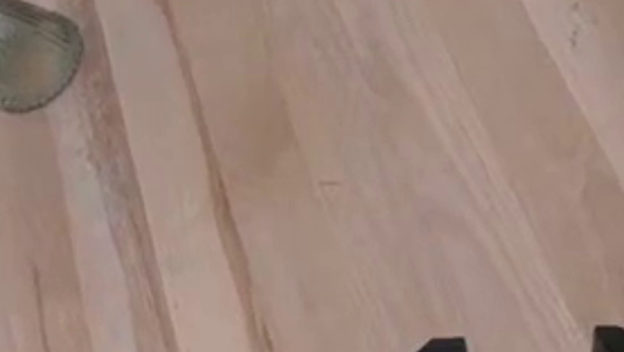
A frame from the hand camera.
**Work out which of the point at <420, 303> and the point at <404, 68> is closer to the camera.
a. the point at <420, 303>
b. the point at <404, 68>**
a. the point at <420, 303>

**How far does the point at <420, 303> sit from the point at <404, 104>?
a. 10.9 cm
b. 1.3 cm
c. 5.4 cm
d. 2.7 cm**
a. 10.9 cm

**Is the point at <550, 44> nearer the camera than the point at <55, 138>, or is it the reverse?
a. the point at <550, 44>
b. the point at <55, 138>**
a. the point at <550, 44>

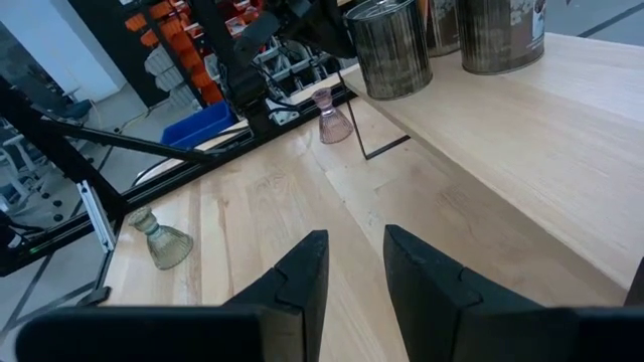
**Work out which of the point at <185, 98> and the point at <498, 230> is closer to the camera.
a. the point at <498, 230>
b. the point at <185, 98>**
a. the point at <498, 230>

**How far does the point at <527, 41> sit from the point at <71, 280>?
a. 284.5 cm
b. 200.3 cm
c. 141.1 cm
d. 99.3 cm**
a. 284.5 cm

**Is the point at <71, 280> nearer the camera than the point at <545, 192>, or is it the reverse?
a. the point at <71, 280>
b. the point at <545, 192>**
b. the point at <545, 192>

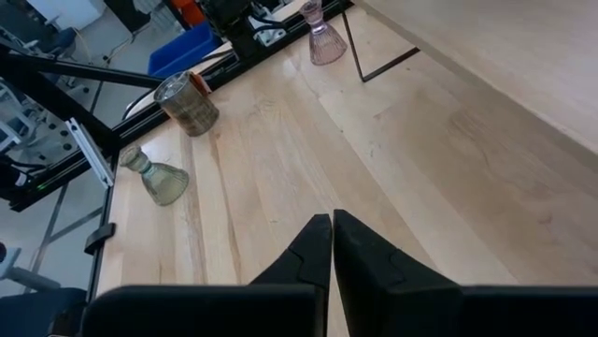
**Work out which of the point at <180, 92> and the point at <486, 180> is closer to the camera.
a. the point at <486, 180>
b. the point at <180, 92>**
a. the point at <486, 180>

**How far does the point at <476, 226> sit from the point at <31, 253>?
a. 90.3 cm
b. 298.7 cm
c. 164.2 cm
d. 543.1 cm**
b. 298.7 cm

**Is the point at <49, 126> nearer the camera than the point at <31, 253>, or is it the reverse?
a. the point at <49, 126>
b. the point at <31, 253>**
b. the point at <31, 253>

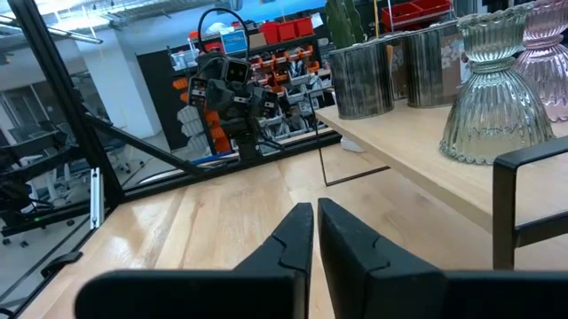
**Work out which of the point at <198, 134> and the point at <80, 138> is closer to the camera.
a. the point at <80, 138>
b. the point at <198, 134>**
a. the point at <80, 138>

**How far does the point at <198, 134> sit from the point at <270, 129>?
a. 293.5 cm
b. 101.0 cm
c. 172.2 cm**
b. 101.0 cm

**Is the point at <409, 244> nearer the camera than the point at <70, 39>, or is it the reverse?
a. the point at <70, 39>
b. the point at <409, 244>**
b. the point at <409, 244>

